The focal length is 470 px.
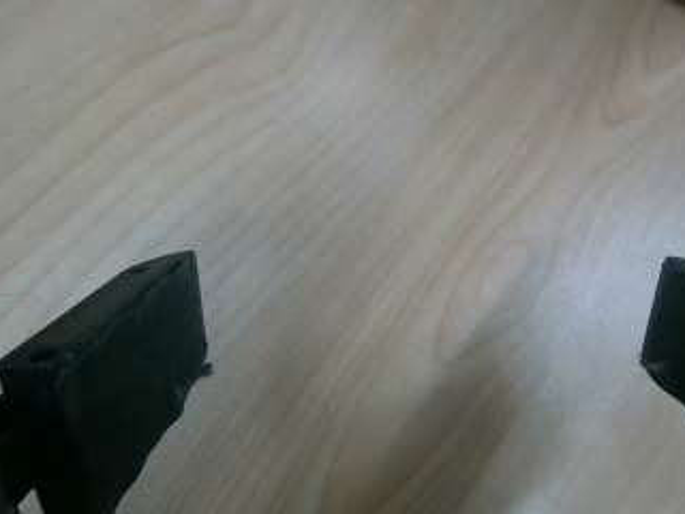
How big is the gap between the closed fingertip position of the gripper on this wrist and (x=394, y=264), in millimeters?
23

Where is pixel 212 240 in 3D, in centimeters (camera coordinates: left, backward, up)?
(3.7, -13.7, 0.5)

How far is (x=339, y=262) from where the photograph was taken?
0.135m

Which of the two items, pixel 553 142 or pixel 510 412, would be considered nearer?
pixel 510 412

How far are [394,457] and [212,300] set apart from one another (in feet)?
0.212

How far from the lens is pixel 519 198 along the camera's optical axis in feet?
0.460

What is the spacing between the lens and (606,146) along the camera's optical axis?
14.5cm

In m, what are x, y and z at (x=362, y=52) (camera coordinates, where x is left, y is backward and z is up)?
(-0.007, -0.157, 0.069)

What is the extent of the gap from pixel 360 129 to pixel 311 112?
0.055 feet

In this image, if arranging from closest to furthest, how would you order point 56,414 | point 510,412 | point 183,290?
point 56,414 < point 183,290 < point 510,412

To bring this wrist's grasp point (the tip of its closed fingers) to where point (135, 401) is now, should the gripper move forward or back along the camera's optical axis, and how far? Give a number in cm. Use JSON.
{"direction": "back", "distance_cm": 4.0}

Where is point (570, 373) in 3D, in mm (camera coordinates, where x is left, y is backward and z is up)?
(-64, -124, -33)

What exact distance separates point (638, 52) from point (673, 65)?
1.3 centimetres

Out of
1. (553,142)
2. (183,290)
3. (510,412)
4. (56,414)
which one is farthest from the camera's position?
(553,142)

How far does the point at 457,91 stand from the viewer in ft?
0.498

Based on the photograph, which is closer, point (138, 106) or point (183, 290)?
point (183, 290)

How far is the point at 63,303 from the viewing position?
13.2 centimetres

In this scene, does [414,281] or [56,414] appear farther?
[414,281]

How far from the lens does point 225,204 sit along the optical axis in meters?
0.140

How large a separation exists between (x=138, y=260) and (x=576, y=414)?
0.423 feet

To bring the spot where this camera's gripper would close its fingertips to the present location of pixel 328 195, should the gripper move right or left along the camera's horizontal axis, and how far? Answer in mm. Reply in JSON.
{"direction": "left", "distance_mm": 23}

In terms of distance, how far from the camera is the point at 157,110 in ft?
0.492

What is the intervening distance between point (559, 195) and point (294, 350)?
0.305 ft

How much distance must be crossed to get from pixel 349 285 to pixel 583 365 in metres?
0.069

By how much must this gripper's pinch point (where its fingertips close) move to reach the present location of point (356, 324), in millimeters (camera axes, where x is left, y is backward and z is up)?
(15, -17, -11)

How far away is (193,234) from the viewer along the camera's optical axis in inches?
5.43

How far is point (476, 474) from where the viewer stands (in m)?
0.117
